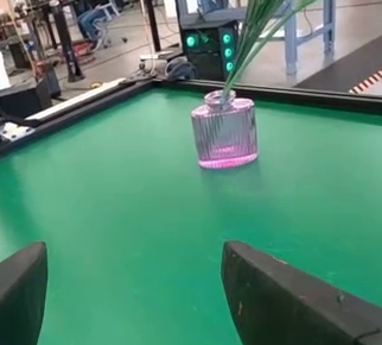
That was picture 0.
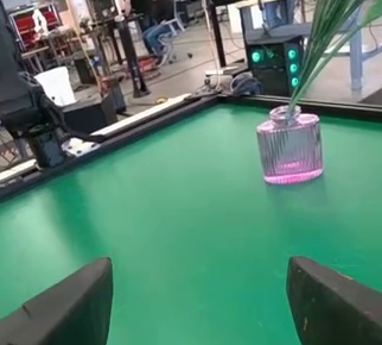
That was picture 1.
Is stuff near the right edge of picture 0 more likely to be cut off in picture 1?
yes
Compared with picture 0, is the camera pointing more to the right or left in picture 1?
left
